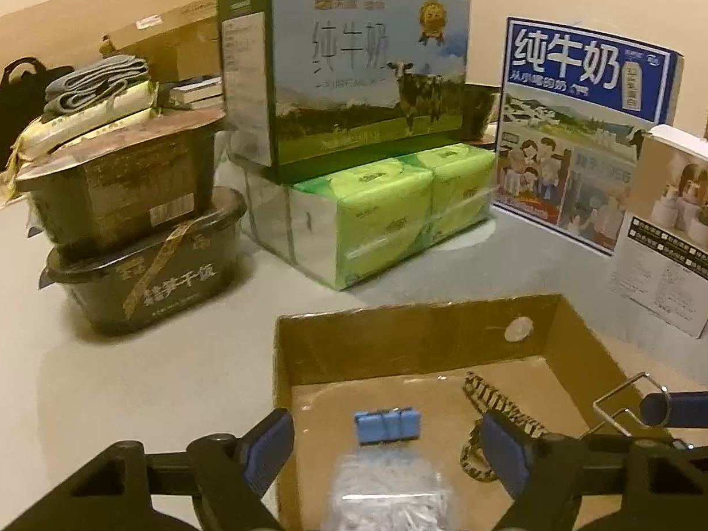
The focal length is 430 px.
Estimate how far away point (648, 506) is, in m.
0.061
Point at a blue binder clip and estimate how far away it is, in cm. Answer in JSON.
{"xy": [387, 426], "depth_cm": 26.1}
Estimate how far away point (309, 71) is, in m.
0.335
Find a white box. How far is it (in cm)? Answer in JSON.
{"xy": [681, 225], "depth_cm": 34.4}
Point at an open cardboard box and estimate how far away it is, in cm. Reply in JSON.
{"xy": [418, 317], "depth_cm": 29.0}
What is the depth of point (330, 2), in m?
0.307
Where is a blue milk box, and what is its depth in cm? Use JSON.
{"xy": [578, 122], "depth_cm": 44.9}
